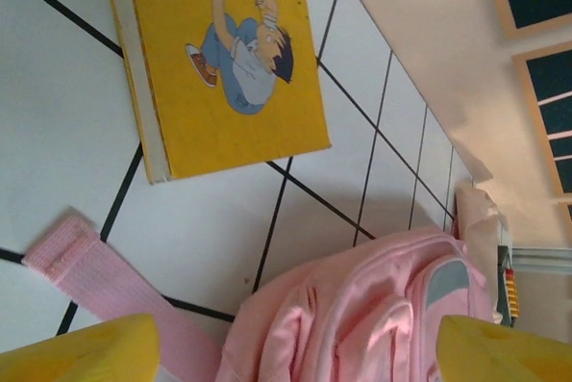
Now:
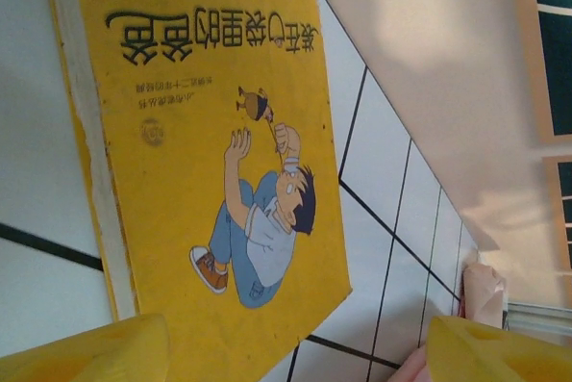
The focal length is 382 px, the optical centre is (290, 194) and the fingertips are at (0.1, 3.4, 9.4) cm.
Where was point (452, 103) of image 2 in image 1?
[421, 5]
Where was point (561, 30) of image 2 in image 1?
out of view
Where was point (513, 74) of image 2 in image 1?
out of view
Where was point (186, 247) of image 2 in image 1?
[183, 41]
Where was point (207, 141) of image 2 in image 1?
out of view
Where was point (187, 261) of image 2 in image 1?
[184, 51]
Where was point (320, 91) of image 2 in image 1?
out of view
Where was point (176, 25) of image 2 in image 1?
out of view
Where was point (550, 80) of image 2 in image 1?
out of view
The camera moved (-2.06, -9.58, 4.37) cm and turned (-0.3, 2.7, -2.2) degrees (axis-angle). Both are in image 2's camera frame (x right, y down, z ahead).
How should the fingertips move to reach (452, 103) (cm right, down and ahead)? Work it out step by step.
Match in image 1: (421, 5)
Lens distortion: small
With the camera's turn undone = (421, 5) rotated by (0.3, -2.7, 2.2) degrees = (409, 10)
Disparity in y = 10 - 103 = -93 px
Pixels from centre = 10 - 194 = -184 px
Depth = (focal length * move down - pixels from centre * move ahead) / disparity = (382 * (-9.58) - (-184) * 4.37) / (-93) = (-3659.56 - (-804.08)) / (-93) = -2855.48 / (-93) = 30.7 cm
Right of the camera ~ 13.2 cm
Down from the camera ~ -7.4 cm
Offset = (right, down, depth) - fingertips = (13.2, -7.4, 30.7) - (0.1, 3.4, 9.4) = (13.1, -10.8, 21.3) cm
Would the fingertips close on that exact spot? no
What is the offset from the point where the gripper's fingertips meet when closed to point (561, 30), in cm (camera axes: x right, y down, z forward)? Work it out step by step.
Match in image 1: out of view, so can't triangulate
Estimated depth ~ 22.3 cm
Right of the camera ~ 16.1 cm
Down from the camera ~ -9.7 cm
Offset = (right, down, depth) - fingertips = (16.1, -9.7, 22.3) - (0.1, 3.4, 9.4) = (16.0, -13.1, 12.9) cm
Would the fingertips close on that exact spot? no
